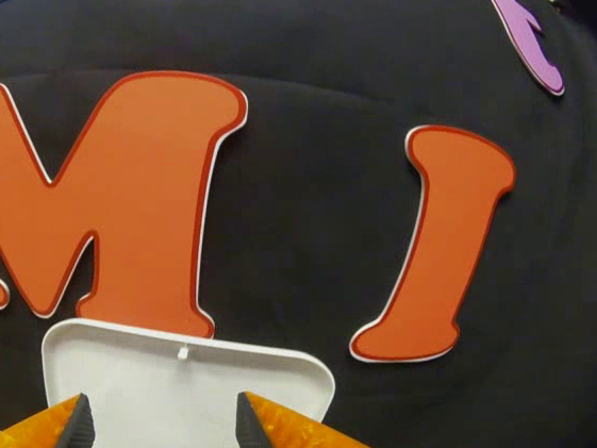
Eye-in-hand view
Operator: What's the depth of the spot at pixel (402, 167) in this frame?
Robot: 32.1 centimeters
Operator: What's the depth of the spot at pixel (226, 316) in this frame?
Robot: 32.4 centimeters
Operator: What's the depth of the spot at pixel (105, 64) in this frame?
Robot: 24.5 centimeters
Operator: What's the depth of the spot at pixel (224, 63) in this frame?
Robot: 26.9 centimeters
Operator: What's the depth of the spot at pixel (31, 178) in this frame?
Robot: 24.6 centimeters
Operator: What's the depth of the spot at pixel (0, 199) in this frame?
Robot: 24.2 centimeters
